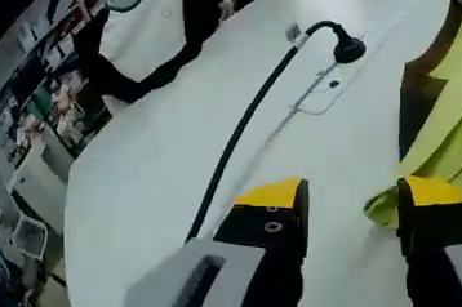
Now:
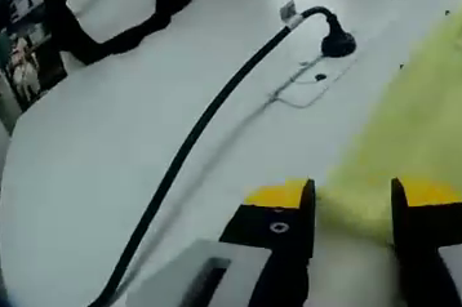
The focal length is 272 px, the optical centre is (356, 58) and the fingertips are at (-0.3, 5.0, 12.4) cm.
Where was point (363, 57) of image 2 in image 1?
[373, 57]
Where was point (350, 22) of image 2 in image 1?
[363, 24]
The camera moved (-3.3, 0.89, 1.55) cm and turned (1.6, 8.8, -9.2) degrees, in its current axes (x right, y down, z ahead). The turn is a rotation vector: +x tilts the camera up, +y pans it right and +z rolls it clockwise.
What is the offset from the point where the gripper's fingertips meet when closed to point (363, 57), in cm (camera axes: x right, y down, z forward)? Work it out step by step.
Same point in image 1: (373, 57)
Lens distortion: small
With the camera's turn undone = (373, 57) rotated by (-1.6, -8.8, 9.2) degrees = (331, 64)
Shift in x = 331 - 363 = -32 px
Pixels from centre = 331 - 356 = -25 px
Depth = (focal length * move right - pixels from centre * move ahead) / shift = (272 * (-3.3) - (-25) * 1.55) / (-32) = (-897.6 - (-38.75)) / (-32) = -858.85 / (-32) = 26.8 cm
Right of the camera = (x - centre x) * depth / focal length = (363 - 356) * 26.8 / 272 = 0.7 cm
Down from the camera = (y - centre y) * depth / focal length = (57 - 58) * 26.8 / 272 = -0.1 cm
From the fingertips = (right, down, depth) - fingertips = (0.7, -0.1, 26.8) - (-0.3, 5.0, 12.4) = (1.0, -5.1, 14.4) cm
Between the fingers? no
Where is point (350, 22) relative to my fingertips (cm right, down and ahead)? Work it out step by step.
Same point in image 1: (363, 24)
Lens distortion: small
With the camera's turn undone = (363, 24) rotated by (-1.6, -8.8, 9.2) degrees = (326, 30)
Shift in x = 326 - 350 = -24 px
Pixels from centre = 326 - 356 = -30 px
Depth = (focal length * move right - pixels from centre * move ahead) / shift = (272 * (-3.3) - (-30) * 1.55) / (-24) = (-897.6 - (-46.5)) / (-24) = -851.1 / (-24) = 35.5 cm
Right of the camera = (x - centre x) * depth / focal length = (350 - 356) * 35.5 / 272 = -0.8 cm
Down from the camera = (y - centre y) * depth / focal length = (22 - 58) * 35.5 / 272 = -4.7 cm
From the fingertips = (right, down, depth) - fingertips = (-0.8, -4.7, 35.5) - (-0.3, 5.0, 12.4) = (-0.5, -9.7, 23.1) cm
Between the fingers? no
